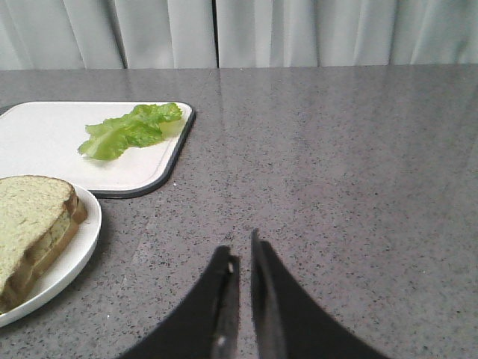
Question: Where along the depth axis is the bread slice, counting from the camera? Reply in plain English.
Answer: That's 324 mm.

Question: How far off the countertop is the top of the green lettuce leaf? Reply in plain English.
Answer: Its top is 33 mm up.

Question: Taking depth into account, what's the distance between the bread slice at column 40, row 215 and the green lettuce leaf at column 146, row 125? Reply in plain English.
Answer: About 199 mm.

